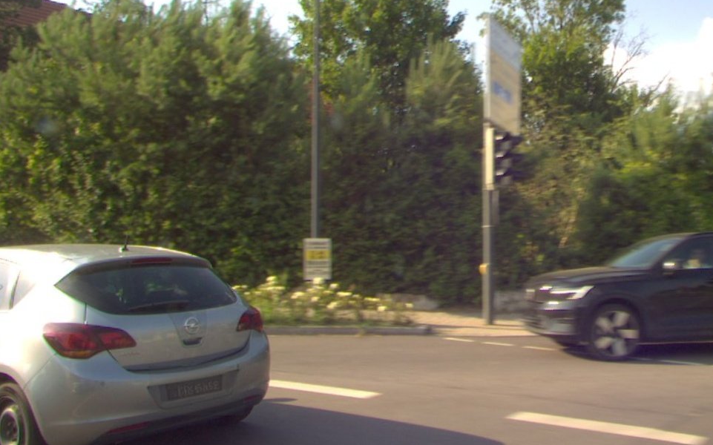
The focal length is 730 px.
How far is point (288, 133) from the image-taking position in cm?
1619

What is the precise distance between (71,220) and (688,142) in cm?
1372

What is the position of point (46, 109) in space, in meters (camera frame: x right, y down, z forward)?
(-7.30, -2.62, 19.47)

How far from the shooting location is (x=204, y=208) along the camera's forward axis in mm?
16854

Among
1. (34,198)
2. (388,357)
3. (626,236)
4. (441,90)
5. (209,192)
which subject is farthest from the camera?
(34,198)

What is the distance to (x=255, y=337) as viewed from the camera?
17.5 feet

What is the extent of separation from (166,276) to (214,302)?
1.14 ft

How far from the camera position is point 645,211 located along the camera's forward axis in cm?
1408

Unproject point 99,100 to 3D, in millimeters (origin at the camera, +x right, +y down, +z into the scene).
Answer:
(-5228, -2442, 16615)

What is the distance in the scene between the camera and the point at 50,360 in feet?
15.8

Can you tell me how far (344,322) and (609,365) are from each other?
16.6ft

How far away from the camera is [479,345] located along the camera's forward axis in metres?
10.4

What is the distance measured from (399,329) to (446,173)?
4.12 metres

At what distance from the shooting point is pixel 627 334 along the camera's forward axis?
28.4 feet

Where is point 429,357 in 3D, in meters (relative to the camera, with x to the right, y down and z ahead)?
(0.97, 1.70, 9.53)

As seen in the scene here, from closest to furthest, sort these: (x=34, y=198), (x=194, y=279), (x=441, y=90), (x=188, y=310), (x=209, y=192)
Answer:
(x=188, y=310) → (x=194, y=279) → (x=441, y=90) → (x=209, y=192) → (x=34, y=198)

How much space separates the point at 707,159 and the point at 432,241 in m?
5.90

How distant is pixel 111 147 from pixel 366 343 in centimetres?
930

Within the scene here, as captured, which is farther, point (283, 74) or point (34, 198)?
point (34, 198)

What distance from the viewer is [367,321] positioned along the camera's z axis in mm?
12092

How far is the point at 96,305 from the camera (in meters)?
4.87

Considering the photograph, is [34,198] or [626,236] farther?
[34,198]
